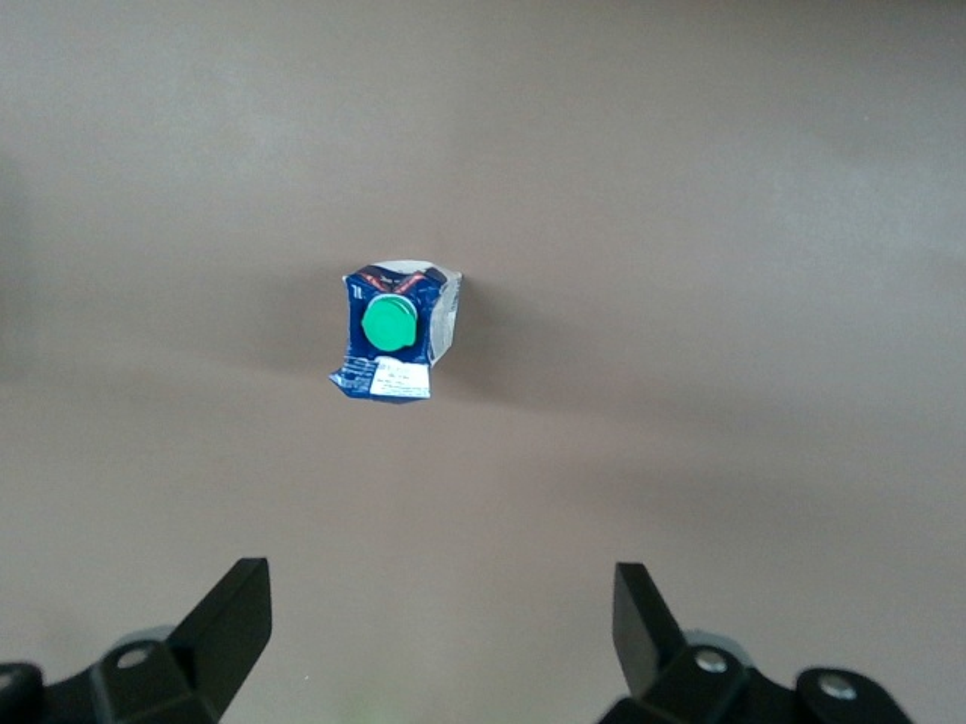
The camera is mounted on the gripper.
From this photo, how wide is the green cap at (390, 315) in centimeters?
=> 3.4 cm
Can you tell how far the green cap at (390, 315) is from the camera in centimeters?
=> 36.2 cm
